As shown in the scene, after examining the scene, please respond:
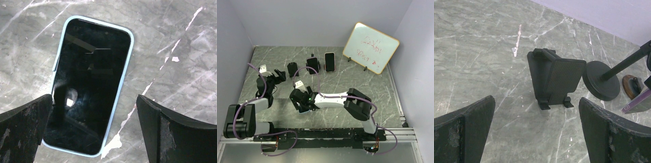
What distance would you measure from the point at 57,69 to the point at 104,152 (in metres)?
0.119

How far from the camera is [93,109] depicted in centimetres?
16.6

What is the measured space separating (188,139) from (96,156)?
0.444ft

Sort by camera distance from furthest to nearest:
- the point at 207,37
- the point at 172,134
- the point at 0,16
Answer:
the point at 207,37 → the point at 0,16 → the point at 172,134

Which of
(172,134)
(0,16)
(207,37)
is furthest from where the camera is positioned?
(207,37)

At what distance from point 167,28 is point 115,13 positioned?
0.203 feet

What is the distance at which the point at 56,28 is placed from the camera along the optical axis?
0.520ft

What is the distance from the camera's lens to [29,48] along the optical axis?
159mm

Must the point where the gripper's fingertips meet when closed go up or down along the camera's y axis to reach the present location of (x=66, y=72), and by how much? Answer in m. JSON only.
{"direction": "up", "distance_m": 0.028}

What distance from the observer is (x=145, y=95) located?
179 mm

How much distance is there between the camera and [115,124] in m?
0.182

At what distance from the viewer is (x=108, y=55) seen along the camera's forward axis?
15.7cm

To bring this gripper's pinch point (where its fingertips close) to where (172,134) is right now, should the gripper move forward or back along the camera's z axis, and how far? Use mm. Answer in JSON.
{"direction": "back", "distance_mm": 70}

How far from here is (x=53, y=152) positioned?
0.592 ft

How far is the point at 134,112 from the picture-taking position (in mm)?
181

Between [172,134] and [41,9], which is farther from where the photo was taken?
[41,9]

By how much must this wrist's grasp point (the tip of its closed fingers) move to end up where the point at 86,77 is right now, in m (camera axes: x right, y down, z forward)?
(-0.009, -0.022, 0.011)

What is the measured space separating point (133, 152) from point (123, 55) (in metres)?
0.123

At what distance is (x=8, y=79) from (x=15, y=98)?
0.078 feet

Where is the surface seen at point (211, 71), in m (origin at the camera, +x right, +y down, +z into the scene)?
(0.123, -0.012, 0.182)

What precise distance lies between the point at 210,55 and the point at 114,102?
126 mm

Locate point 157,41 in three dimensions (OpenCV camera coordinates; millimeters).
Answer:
(55, -46, 171)

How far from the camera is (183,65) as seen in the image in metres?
0.178

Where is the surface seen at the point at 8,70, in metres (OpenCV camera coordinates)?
(-0.115, -0.012, 0.161)

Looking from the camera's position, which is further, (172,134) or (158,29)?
(158,29)

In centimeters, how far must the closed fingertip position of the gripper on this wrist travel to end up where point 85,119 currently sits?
3.4

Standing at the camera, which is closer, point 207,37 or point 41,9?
point 41,9
